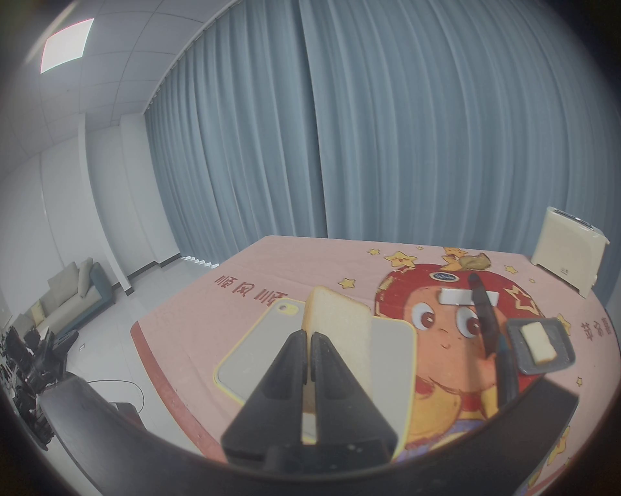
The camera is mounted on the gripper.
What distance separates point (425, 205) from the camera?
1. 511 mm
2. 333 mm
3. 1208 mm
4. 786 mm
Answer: 4
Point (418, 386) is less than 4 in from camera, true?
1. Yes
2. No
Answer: 2
